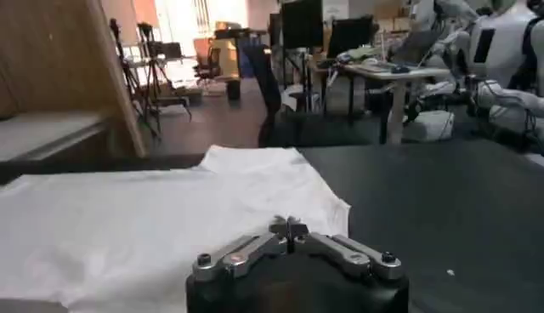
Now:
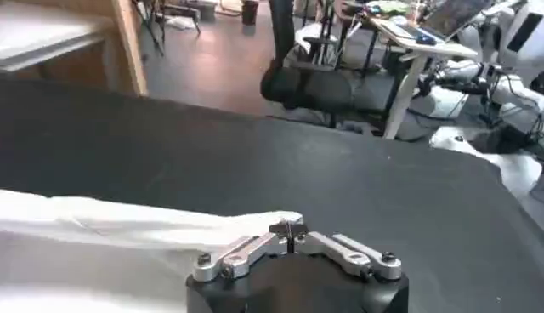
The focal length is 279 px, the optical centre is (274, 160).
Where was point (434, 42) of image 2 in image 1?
[408, 70]
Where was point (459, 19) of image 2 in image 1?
[422, 49]
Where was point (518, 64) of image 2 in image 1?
[489, 72]
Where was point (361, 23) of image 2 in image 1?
[337, 71]
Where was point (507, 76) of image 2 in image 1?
[484, 82]
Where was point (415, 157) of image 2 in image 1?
[429, 152]
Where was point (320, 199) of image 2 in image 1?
[350, 202]
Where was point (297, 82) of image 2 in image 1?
[292, 133]
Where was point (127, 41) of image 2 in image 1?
[128, 124]
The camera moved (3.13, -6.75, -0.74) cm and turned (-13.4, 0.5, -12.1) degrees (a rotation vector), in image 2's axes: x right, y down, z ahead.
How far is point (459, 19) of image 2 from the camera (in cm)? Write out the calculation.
Same point in image 1: (422, 49)
Lens distortion: small
Without the rotation = (422, 49) rotated by (13.4, -0.5, 12.1) degrees = (466, 5)
Parallax in y = 5 − 19 = -14 px
Pixels from centre = 5 − 160 = -155 px
Depth = (focal length × move down − pixels from centre × move ahead) / parallax = (279 × (-6.75) − (-155) × (-0.74)) / (-14) = (-1883.25 − 114.7) / (-14) = -1997.95 / (-14) = 142.7 cm
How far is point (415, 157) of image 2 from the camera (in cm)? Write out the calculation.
Same point in image 1: (429, 152)
Lens distortion: small
Without the rotation = (429, 152) rotated by (13.4, -0.5, 12.1) degrees = (434, 119)
Parallax in y = 119 − 157 = -38 px
Pixels from centre = 119 − 160 = -41 px
Depth = (focal length × move down − pixels from centre × move ahead) / parallax = (279 × (-6.75) − (-41) × (-0.74)) / (-38) = (-1883.25 − 30.34) / (-38) = -1913.59 / (-38) = 50.4 cm
